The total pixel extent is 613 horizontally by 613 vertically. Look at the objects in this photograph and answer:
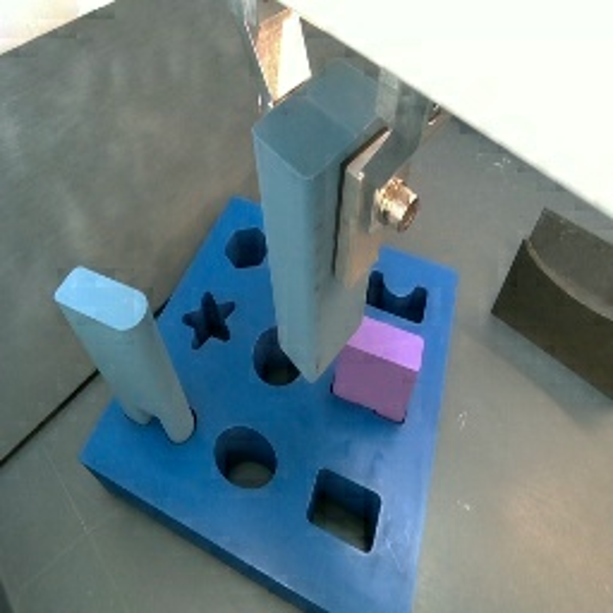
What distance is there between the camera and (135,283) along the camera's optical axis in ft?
1.200

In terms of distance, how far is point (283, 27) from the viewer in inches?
4.96

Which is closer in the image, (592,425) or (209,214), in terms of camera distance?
(592,425)

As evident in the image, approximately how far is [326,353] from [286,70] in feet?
0.328

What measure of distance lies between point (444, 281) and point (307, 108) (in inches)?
9.59

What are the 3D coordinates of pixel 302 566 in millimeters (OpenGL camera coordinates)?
(2, -117, -225)

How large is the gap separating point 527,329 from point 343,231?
30.3cm

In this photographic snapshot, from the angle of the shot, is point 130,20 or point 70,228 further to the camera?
point 130,20

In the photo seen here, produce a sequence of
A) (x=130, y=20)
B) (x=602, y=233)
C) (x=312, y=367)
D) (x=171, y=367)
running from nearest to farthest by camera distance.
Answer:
(x=312, y=367) → (x=171, y=367) → (x=130, y=20) → (x=602, y=233)

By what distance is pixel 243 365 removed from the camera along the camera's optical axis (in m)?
0.293

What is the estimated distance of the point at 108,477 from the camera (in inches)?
9.97

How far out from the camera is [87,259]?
34.2 cm

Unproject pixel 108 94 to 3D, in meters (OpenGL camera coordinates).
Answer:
(-0.180, 0.152, -0.352)

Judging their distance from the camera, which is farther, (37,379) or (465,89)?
(37,379)

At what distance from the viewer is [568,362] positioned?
34.0cm

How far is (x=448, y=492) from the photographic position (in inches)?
11.52

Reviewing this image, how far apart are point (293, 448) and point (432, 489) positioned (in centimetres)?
11.9

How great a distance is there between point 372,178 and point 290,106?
3.4 centimetres

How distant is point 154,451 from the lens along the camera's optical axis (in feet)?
0.858

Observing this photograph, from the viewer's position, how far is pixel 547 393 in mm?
330

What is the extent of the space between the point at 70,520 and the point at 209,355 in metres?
0.143

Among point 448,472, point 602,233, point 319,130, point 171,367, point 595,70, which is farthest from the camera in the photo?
point 602,233

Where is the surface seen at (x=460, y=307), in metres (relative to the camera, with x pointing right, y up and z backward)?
(0.164, 0.001, -0.379)
